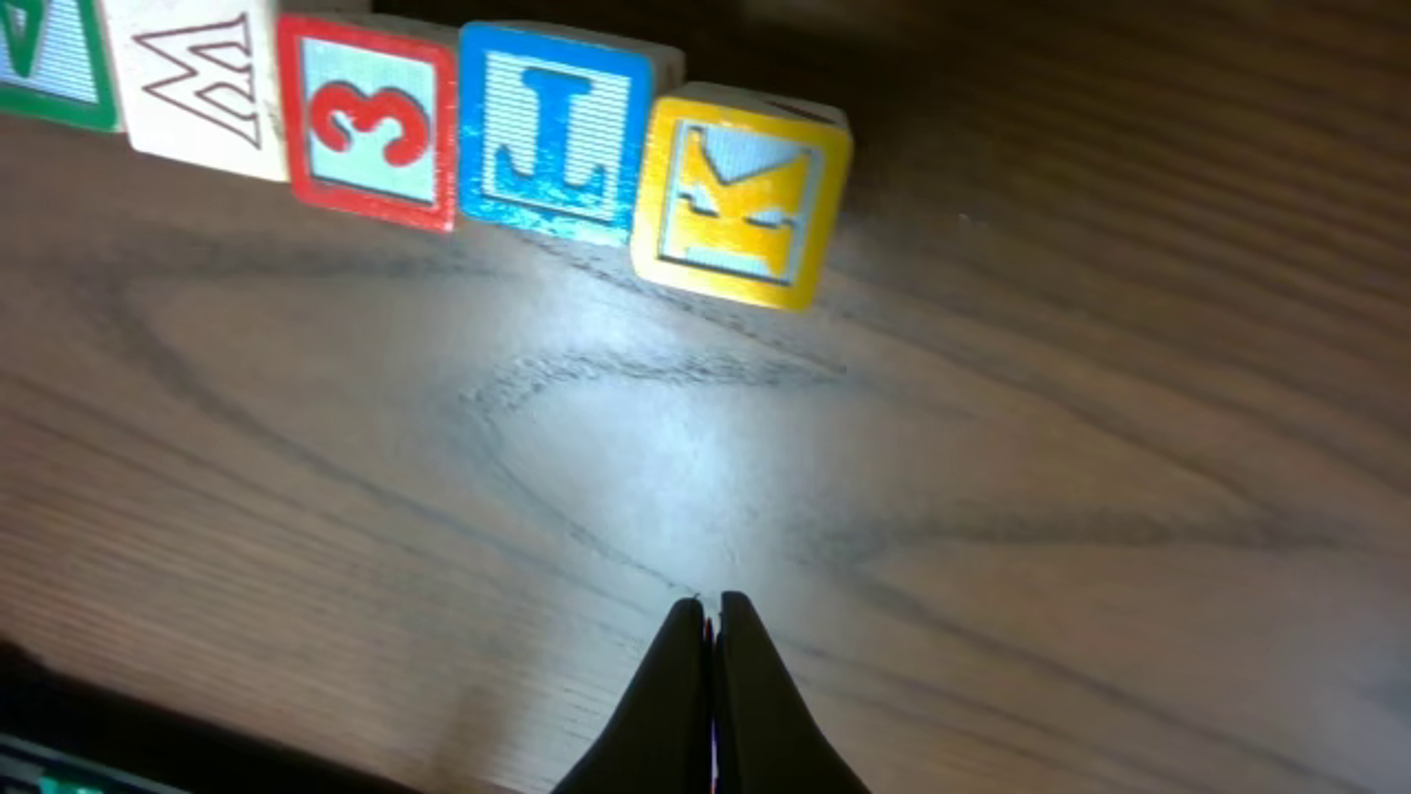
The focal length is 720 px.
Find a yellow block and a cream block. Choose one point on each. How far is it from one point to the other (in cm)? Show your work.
Yellow block: pixel (739, 197), depth ≈ 10.8 cm
Cream block: pixel (212, 89), depth ≈ 11.3 cm
Offset across the image ≈ 8.6 cm
Depth offset = 11.3 - 10.8 = 0.5 cm
Total distance = √(offset across the image² + depth offset²) = √(8.6² + 0.5²) = 8.6 cm
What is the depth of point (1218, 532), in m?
0.156
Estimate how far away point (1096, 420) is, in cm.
14.8
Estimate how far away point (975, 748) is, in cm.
19.6
